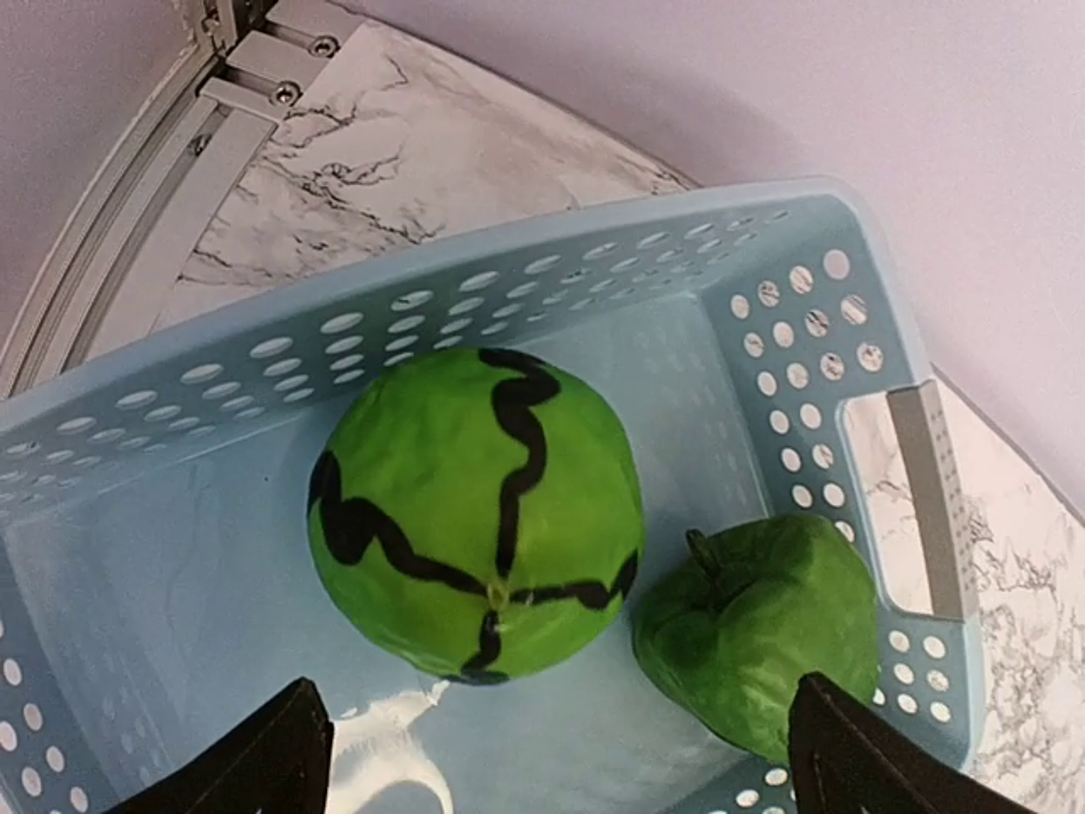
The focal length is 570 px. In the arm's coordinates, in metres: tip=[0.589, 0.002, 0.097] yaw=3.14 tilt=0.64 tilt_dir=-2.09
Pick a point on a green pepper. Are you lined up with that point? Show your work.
Green pepper: pixel (770, 602)
Going straight down, the gripper lands at: (519, 673)
Offset right in the picture ≈ 0.073 m
Offset up in the picture ≈ 0.007 m
Picture right, in the arm's axes = (cos(yaw), sin(yaw)) = (cos(3.14), sin(3.14)) = (-1.000, 0.002)
Picture up, in the arm's axes = (-sin(yaw), cos(yaw)) = (-0.002, -1.000)
Move = offset right · picture right + offset up · picture up = 0.073 · (-1.000, 0.002) + 0.007 · (-0.002, -1.000) = (-0.073, -0.007) m
Target = tip + move = (0.589, 0.002) + (-0.073, -0.007) = (0.516, -0.005) m
Length of the move = √((-0.073)² + (-0.007)²) = 0.073 m
Lined up (within 0.02 m)? 0.073 ≥ 0.02, so no
